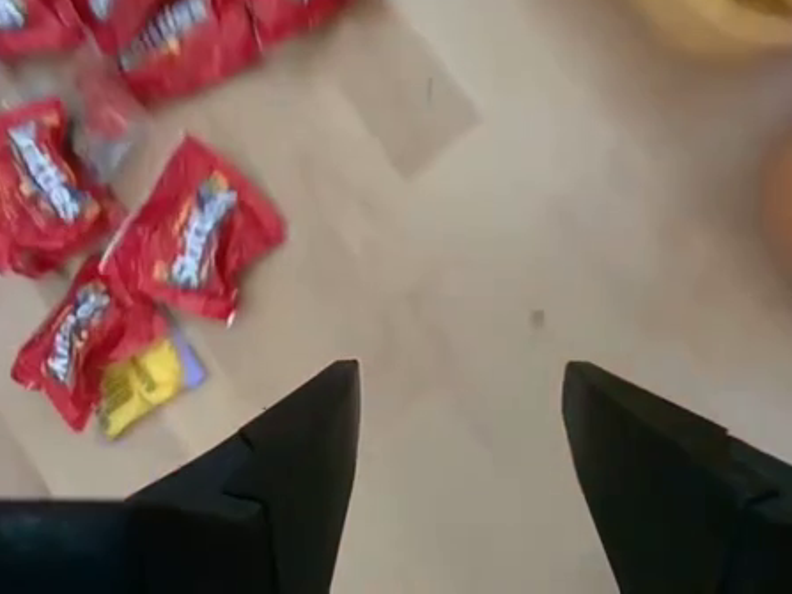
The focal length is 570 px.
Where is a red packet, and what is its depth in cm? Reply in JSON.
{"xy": [204, 227], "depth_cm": 28.3}
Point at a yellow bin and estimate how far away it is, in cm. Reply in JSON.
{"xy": [700, 20], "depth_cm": 19.9}
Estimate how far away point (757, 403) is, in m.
0.257
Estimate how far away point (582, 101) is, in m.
0.266
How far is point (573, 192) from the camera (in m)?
0.269
